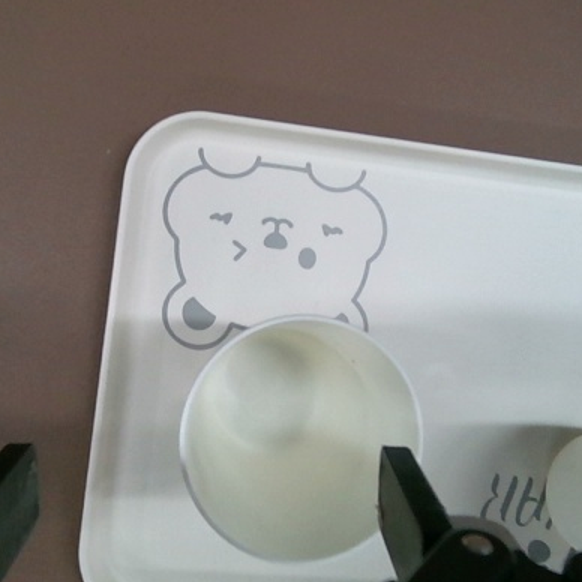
In the picture, would the cup be moved right or left to get to the tray at x=542, y=296?
Right.
with the tray at x=542, y=296 as reference, is the cup up or down in the image
Down.
